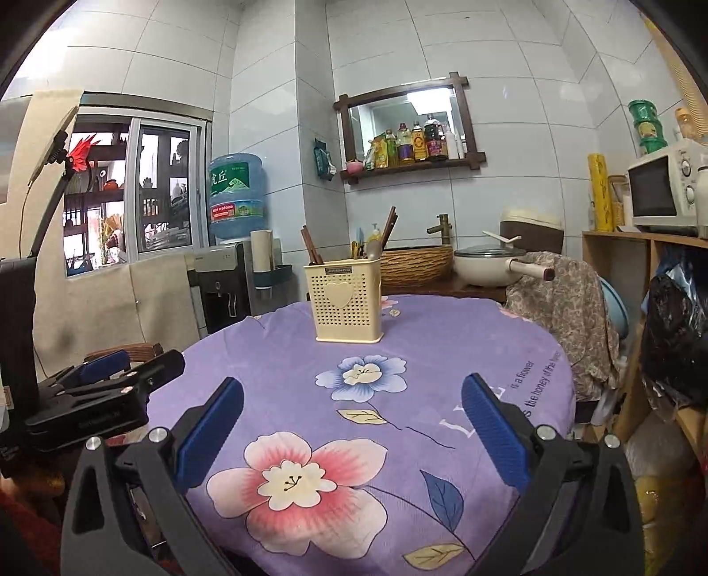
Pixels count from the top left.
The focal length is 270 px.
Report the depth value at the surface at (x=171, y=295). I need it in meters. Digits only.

1.025

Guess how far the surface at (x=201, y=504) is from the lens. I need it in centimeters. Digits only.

15.9

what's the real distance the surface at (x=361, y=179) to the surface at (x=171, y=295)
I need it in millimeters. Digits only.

1146

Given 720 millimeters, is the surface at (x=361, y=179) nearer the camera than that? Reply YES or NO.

NO

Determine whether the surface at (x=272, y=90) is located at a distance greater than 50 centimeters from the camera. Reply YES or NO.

YES

